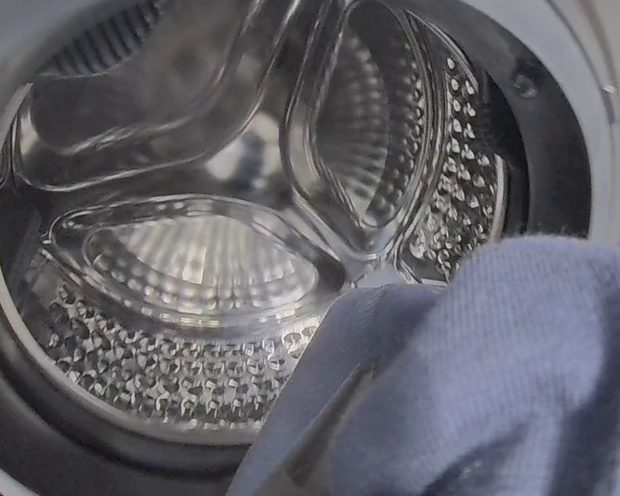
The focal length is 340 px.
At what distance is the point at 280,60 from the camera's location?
0.311 meters

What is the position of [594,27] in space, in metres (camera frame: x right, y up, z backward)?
(0.101, 0.080, -0.077)

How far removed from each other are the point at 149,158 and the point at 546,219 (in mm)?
355

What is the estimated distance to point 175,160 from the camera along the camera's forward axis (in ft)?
1.124

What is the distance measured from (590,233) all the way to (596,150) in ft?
0.167

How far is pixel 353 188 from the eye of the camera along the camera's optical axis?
1.409 feet

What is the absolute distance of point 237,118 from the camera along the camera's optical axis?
32.8 centimetres

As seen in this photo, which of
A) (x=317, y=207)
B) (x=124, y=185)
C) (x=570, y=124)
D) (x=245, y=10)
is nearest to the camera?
(x=570, y=124)

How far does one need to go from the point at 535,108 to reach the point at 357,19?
0.296m

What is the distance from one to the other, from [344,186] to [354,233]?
0.238ft

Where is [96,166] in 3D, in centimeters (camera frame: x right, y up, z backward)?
(-22.6, 7.5, -33.4)

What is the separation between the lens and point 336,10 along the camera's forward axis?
0.304 meters

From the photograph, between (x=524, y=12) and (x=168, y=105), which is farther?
(x=168, y=105)

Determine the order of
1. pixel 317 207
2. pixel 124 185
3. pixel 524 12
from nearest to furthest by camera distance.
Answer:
pixel 524 12 < pixel 124 185 < pixel 317 207

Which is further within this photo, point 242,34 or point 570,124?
point 242,34

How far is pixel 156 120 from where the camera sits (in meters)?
0.318

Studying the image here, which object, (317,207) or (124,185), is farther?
(317,207)

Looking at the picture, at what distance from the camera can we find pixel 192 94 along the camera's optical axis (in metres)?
0.312

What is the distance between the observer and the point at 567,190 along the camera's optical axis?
0.130m

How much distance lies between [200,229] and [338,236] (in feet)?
0.566

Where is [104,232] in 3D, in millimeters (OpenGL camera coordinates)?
(-233, 11, -372)

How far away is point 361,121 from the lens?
0.391 metres
